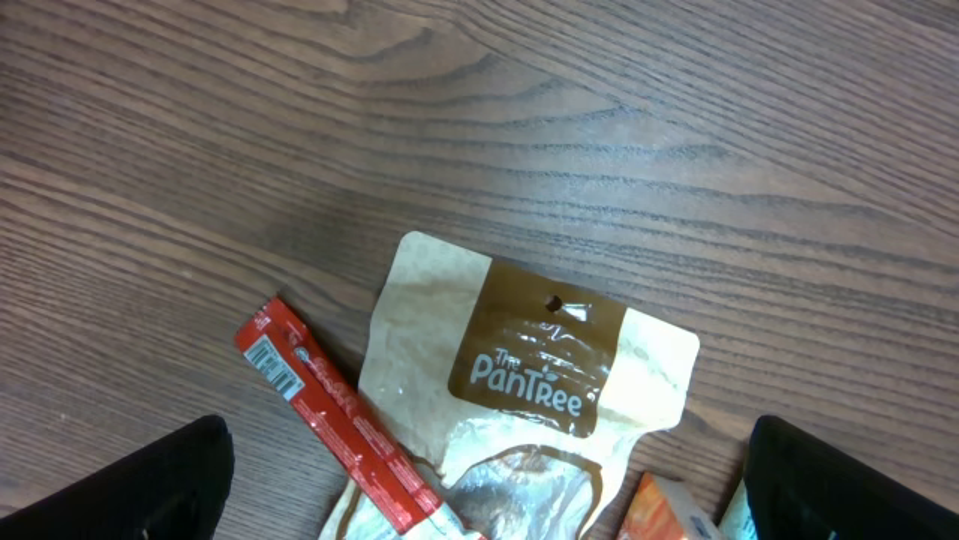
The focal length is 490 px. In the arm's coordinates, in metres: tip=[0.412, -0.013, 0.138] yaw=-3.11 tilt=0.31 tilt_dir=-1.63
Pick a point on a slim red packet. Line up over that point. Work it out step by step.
Slim red packet: at (277, 345)
Where the gripper would land: (471, 303)
Offset right in the image: about -0.092 m
Offset up in the image: about -0.022 m
Image right, in the arm's axes = (cos(yaw), sin(yaw)) = (cos(-3.11), sin(-3.11)) = (-1.000, -0.032)
Image up, in the arm's axes = (-sin(yaw), cos(yaw)) = (0.032, -1.000)
Move = offset right * image right + offset up * image up = -0.092 * (-1.000, -0.032) + (-0.022) * (0.032, -1.000) = (0.091, 0.025) m
Target = tip + move = (0.412, -0.013) + (0.091, 0.025) = (0.503, 0.012) m
Distance to move = sqrt(0.091^2 + 0.025^2) = 0.094 m
Lined up before the move (within 0.02 m)? 0.094 >= 0.02, so no
